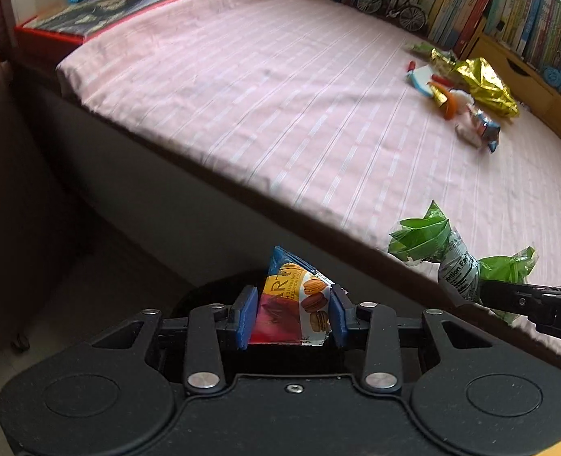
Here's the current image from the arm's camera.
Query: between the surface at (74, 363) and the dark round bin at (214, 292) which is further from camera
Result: The dark round bin at (214, 292)
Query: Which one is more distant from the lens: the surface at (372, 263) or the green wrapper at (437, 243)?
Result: The surface at (372, 263)
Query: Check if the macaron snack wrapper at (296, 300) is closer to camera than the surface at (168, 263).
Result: Yes
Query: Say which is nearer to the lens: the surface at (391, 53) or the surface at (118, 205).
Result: The surface at (391, 53)
